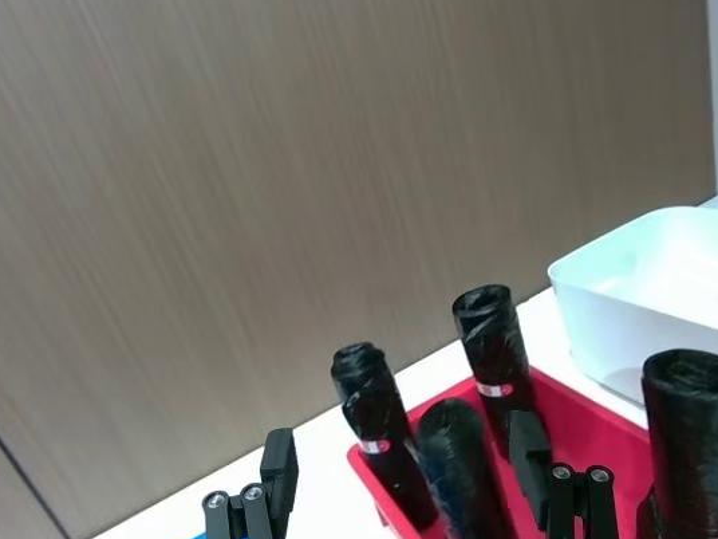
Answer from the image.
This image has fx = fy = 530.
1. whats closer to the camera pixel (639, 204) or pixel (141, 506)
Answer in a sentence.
Pixel (141, 506) is closer.
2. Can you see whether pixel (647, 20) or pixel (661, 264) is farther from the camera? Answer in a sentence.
Pixel (647, 20) is farther.
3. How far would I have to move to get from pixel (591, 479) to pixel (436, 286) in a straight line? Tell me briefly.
Just about 50.1 centimetres.
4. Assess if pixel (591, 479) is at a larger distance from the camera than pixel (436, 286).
No
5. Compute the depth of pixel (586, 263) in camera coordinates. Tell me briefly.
Looks like 53.6 centimetres.
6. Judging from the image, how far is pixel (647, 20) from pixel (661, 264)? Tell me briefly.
Roughly 36.1 centimetres.
